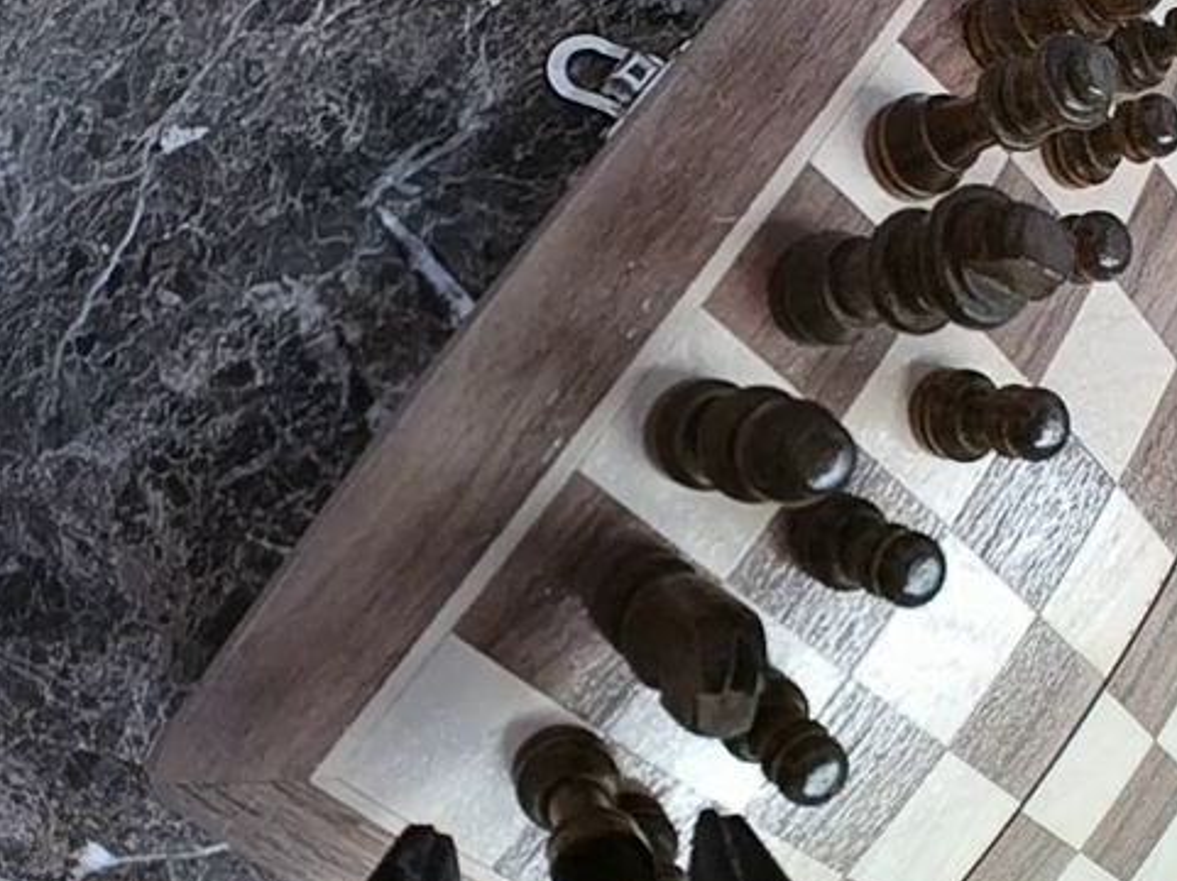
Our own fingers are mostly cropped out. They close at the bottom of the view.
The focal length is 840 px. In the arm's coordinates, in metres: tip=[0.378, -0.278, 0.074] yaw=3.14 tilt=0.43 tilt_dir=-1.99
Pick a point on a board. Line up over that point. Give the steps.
Board: at (1092, 740)
Spot straight below the gripper: (567, 834)
Offset right in the picture ≈ 0.117 m
Offset up in the picture ≈ -0.020 m (as if seen from straight overhead; perspective puts the point's pixel above the landing spot)
Picture right, in the arm's axes = (cos(yaw), sin(yaw)) = (cos(3.14), sin(3.14)) = (-1.000, 0.002)
Picture up, in the arm's axes = (-sin(yaw), cos(yaw)) = (-0.002, -1.000)
Move = offset right × picture right + offset up × picture up = 0.117 × (-1.000, 0.002) + (-0.020) × (-0.002, -1.000) = (-0.117, 0.020) m
New position = tip + move = (0.378, -0.278) + (-0.117, 0.020) = (0.261, -0.258) m
Distance to move = √((-0.117)² + 0.020²) = 0.119 m
Lined up before moving (within 0.02 m)? 0.119 ≥ 0.02, so no
